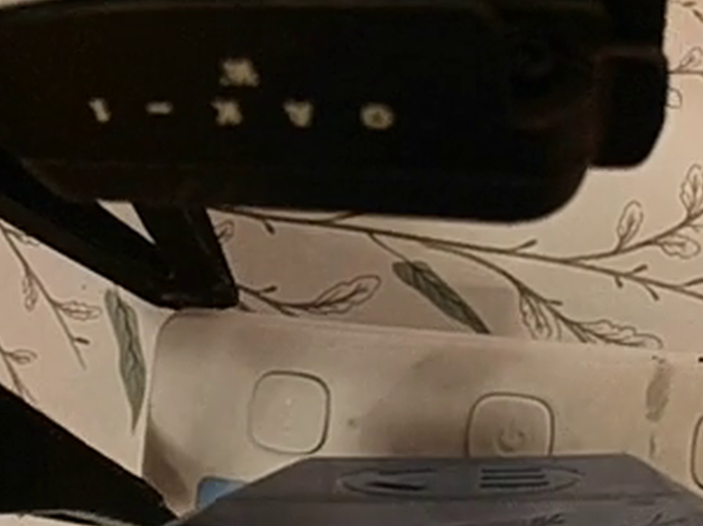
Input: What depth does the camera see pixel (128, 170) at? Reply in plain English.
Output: Measured from the camera, pixel (128, 170) is 60mm away.
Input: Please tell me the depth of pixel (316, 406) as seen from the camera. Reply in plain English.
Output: The estimated depth of pixel (316, 406) from the camera is 153mm.
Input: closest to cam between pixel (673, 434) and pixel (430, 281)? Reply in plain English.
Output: In the depth comparison of pixel (673, 434) and pixel (430, 281), the closer one is pixel (673, 434).
